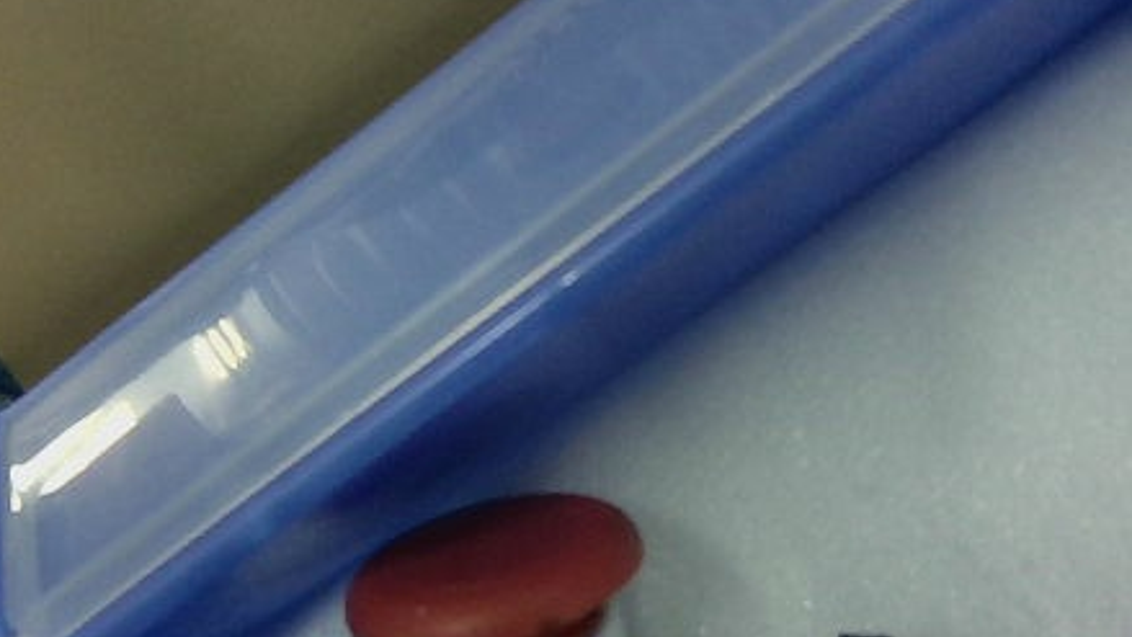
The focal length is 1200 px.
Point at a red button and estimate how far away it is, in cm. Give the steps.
Position in the image: (498, 581)
Edge pixels: (345, 606), (641, 562)
Apparent size = √((641 - 345)² + (606 - 562)²) = 299 px
Physical size ≈ 3.7 cm
Depth = focal length · physical size / apparent size = 1200 · 3.7 / 299 = 14.8 cm
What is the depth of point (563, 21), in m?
0.144
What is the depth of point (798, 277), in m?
0.180
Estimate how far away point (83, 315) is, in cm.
20.8
